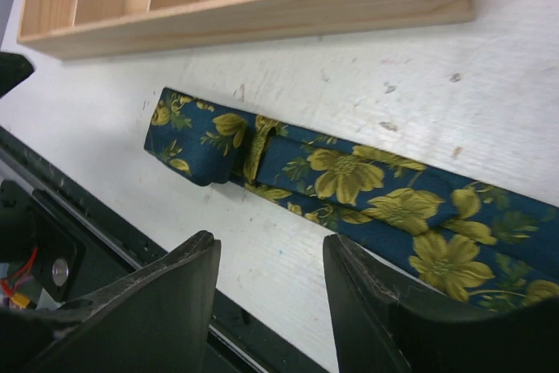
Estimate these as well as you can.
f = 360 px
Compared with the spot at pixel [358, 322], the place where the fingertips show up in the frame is higher.
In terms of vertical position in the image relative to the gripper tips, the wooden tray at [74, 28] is further up.
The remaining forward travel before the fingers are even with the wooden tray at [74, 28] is 24 cm.
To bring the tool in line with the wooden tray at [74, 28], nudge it left.
